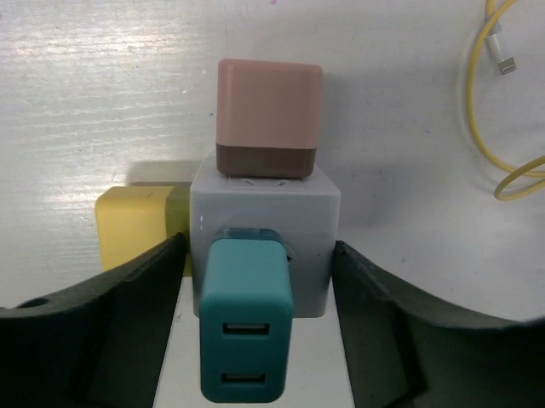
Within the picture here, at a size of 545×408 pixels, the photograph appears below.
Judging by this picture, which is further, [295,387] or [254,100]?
[295,387]

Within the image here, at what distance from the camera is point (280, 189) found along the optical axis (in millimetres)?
126

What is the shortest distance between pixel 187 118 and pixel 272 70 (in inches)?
2.53

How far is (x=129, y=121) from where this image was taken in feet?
0.550

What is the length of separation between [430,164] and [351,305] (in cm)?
11.8

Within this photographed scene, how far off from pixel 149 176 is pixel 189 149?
0.087 feet

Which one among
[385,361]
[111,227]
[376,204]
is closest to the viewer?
[385,361]

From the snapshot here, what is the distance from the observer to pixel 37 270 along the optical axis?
19.1 centimetres

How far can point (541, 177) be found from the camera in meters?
0.199

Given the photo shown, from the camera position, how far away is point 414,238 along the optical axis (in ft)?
0.675

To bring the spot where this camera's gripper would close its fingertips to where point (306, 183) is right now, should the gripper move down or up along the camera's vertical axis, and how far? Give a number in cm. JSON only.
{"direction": "up", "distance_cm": 2.7}

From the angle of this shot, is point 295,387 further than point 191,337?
Yes

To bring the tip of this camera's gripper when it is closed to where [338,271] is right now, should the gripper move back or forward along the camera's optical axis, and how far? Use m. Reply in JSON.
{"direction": "back", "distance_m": 0.021}

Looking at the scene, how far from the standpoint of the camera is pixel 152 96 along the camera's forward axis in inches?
6.48

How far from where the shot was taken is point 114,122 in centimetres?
16.7

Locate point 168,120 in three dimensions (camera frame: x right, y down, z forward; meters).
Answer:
(-0.052, -0.044, 0.169)

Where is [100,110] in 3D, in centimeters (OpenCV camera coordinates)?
(-8.5, -4.7, 16.5)

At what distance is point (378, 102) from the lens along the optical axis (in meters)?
0.175

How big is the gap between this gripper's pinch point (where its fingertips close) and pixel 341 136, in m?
0.077

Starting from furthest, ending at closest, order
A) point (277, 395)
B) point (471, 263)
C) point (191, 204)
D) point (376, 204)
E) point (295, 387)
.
point (295, 387), point (471, 263), point (376, 204), point (191, 204), point (277, 395)

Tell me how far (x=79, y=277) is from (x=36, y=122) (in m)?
0.090

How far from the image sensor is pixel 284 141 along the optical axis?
131mm

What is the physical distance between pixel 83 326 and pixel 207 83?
0.424 ft

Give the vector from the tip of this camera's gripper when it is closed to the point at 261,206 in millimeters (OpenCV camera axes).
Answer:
(2, -17, -25)

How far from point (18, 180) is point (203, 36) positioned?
0.122 m

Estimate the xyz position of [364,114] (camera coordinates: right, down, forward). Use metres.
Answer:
(0.050, -0.049, 0.177)

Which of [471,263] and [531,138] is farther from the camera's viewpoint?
[471,263]
